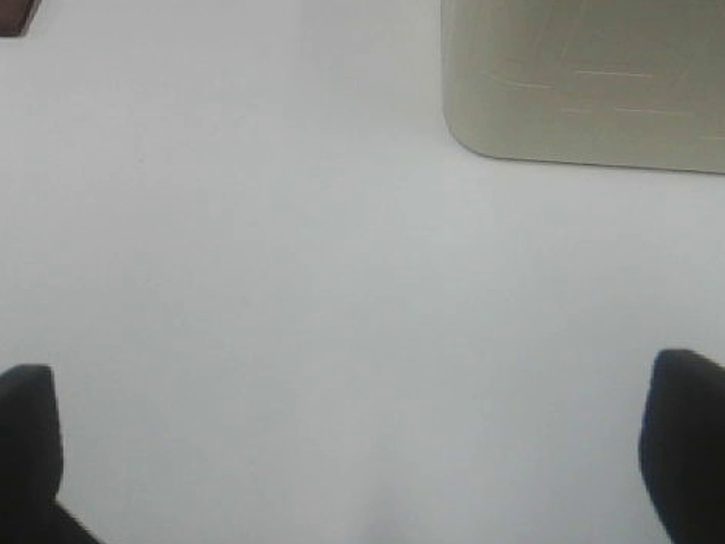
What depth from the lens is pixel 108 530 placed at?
1.050 ft

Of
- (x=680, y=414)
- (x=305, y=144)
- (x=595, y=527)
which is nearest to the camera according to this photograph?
(x=680, y=414)

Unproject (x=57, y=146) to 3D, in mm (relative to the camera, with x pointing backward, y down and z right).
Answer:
(-416, -69, -166)

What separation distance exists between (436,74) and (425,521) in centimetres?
25.3

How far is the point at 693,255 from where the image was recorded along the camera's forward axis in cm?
39.5

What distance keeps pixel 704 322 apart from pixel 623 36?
0.471 feet

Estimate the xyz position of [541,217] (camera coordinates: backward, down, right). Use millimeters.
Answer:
(-404, -29, 93)

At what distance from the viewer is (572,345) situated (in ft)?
1.21

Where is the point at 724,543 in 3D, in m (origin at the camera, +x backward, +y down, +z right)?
(-0.104, 0.034, 0.046)

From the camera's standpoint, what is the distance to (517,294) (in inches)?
14.98

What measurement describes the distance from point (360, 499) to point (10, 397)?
243 millimetres

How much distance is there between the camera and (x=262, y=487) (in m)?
0.33

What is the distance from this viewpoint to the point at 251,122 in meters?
0.43

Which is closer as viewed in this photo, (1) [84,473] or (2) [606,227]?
(1) [84,473]

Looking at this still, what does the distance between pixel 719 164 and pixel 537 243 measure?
0.11 m

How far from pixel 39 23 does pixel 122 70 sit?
67 millimetres

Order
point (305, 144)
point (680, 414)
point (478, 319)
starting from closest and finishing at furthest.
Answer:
point (680, 414) < point (478, 319) < point (305, 144)

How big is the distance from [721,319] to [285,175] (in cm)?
22.7

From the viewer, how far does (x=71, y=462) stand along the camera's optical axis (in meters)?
0.33

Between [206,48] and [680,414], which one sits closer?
[680,414]

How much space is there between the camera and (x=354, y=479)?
1.094 ft

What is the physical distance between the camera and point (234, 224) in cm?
39.5

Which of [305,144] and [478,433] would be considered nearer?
[478,433]
